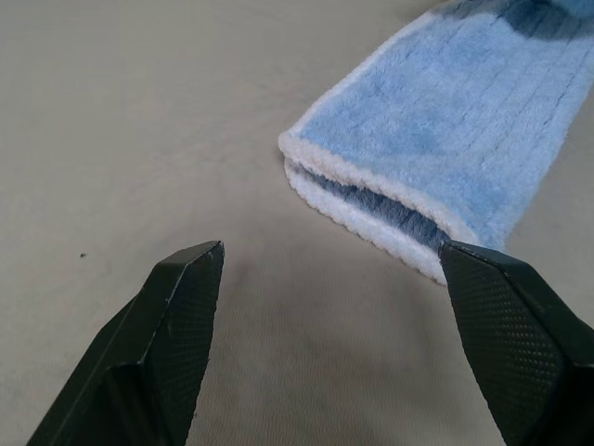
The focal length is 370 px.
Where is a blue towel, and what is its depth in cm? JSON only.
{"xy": [432, 148], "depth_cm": 15.4}
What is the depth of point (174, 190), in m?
0.16
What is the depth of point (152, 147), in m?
0.18
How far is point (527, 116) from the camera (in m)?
0.17
